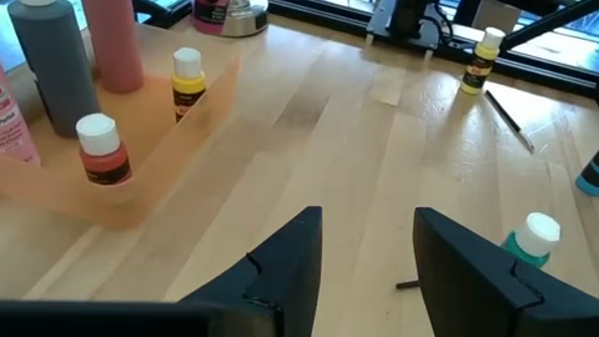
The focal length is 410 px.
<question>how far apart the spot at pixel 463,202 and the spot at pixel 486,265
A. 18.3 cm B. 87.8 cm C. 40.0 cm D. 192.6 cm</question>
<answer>C</answer>
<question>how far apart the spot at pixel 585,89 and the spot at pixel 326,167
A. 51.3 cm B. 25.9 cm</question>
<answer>A</answer>
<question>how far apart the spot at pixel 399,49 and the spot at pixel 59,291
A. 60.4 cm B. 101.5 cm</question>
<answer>A</answer>
